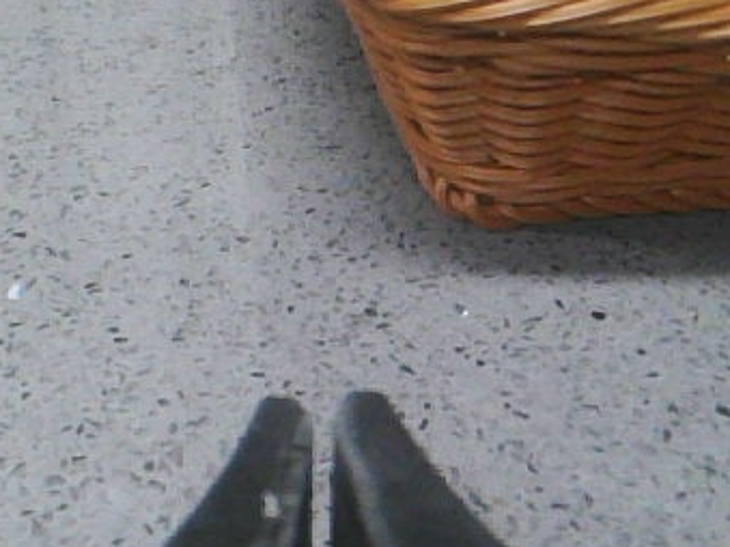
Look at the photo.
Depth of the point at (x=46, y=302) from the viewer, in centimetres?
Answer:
roughly 20.2 cm
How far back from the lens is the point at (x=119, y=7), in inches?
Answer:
roughly 12.1 in
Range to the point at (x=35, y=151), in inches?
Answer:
roughly 9.6 in
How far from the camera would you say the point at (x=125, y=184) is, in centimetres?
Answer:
roughly 23.5 cm
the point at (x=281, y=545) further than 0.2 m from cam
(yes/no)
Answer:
no
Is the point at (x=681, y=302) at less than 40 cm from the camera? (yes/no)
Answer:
yes
